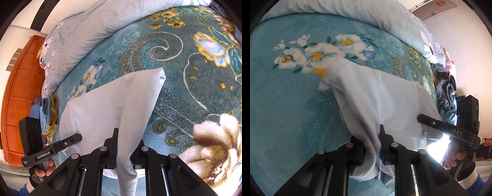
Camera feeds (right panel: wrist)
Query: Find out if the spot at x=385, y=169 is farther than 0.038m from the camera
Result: Yep
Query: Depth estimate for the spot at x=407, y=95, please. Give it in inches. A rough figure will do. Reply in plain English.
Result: The spot at x=407, y=95 appears at a camera distance of 7in.
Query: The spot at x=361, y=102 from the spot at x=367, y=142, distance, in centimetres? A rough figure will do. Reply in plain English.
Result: As the crow flies, the spot at x=361, y=102 to the spot at x=367, y=142 is 4cm.
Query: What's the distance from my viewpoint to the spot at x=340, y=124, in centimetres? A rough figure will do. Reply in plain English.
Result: Along the camera's viewing axis, the spot at x=340, y=124 is 14cm out.
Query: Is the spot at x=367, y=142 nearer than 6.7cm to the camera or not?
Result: Nope
